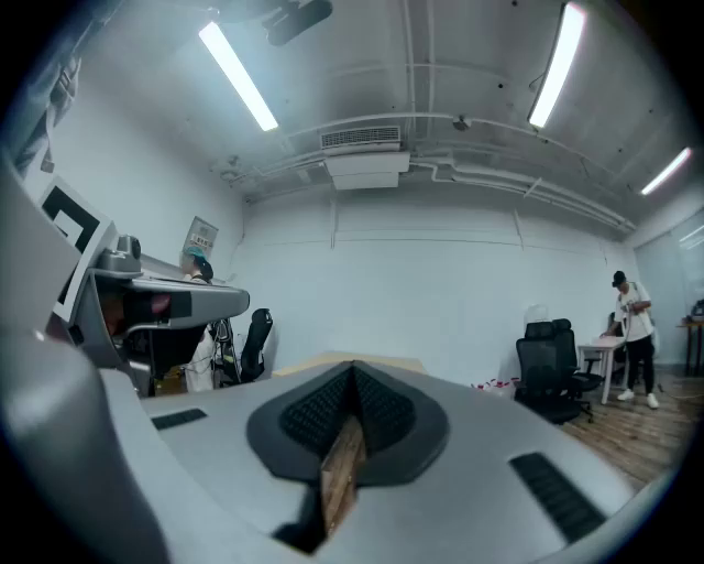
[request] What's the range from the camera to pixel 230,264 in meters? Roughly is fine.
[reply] 2.0
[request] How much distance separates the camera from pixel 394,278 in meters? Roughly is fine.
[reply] 1.7
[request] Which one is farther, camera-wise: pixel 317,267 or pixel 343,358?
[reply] pixel 317,267
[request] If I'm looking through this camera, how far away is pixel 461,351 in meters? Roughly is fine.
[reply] 1.4
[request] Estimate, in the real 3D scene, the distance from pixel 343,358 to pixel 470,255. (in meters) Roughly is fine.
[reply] 1.7
